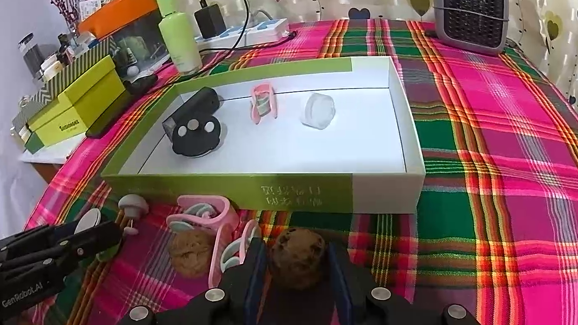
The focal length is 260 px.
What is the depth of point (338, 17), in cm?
45.2
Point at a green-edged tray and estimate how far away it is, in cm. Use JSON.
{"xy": [229, 189], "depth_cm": 15.0}
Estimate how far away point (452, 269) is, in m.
0.111
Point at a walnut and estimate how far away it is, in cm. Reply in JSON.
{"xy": [297, 264], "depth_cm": 10.6}
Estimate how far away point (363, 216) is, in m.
0.145
